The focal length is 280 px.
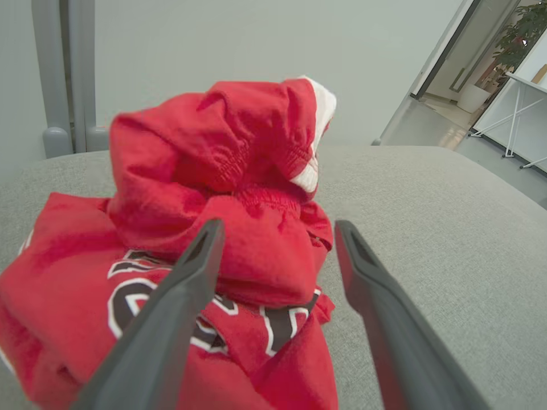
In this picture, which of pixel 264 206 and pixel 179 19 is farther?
pixel 179 19

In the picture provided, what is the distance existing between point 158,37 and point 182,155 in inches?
18.86

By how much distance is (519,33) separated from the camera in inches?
122.49

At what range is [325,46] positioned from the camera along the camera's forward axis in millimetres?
673

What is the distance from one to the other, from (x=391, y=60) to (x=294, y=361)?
926 mm

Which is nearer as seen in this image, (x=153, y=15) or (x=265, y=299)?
(x=265, y=299)

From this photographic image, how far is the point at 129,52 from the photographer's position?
0.476 meters

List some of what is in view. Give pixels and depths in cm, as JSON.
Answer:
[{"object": "clothing", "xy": [223, 188], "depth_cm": 13.3}, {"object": "seat", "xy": [445, 240], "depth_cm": 37.5}]

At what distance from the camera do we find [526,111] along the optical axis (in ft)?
9.359

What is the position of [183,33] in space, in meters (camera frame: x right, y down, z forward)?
(-0.164, -0.312, 0.499)

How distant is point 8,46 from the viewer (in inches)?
15.11

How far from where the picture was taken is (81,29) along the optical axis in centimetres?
42.2

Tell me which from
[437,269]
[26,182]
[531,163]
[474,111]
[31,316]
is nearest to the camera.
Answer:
[31,316]

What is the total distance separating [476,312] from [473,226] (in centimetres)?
19.9

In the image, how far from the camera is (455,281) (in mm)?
310

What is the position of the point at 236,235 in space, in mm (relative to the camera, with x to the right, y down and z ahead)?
(-16, 13, 119)

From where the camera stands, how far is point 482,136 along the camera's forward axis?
10.515 feet

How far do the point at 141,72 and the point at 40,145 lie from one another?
0.230 m
